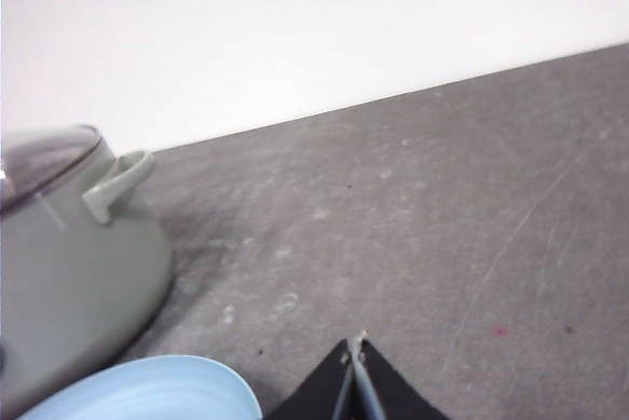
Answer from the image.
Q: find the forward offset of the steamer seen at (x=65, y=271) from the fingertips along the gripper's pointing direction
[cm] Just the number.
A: 17.6
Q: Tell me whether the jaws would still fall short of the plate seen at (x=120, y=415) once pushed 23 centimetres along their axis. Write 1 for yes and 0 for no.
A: 0
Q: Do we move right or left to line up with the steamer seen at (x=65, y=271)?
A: left
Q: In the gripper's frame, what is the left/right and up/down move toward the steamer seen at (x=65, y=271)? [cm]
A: left by 18.5 and down by 5.0
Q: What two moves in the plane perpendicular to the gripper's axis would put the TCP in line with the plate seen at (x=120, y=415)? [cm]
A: left by 14.8 and down by 13.4
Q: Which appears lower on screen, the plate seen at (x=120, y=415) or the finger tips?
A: the plate seen at (x=120, y=415)
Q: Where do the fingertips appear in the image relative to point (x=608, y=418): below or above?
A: above
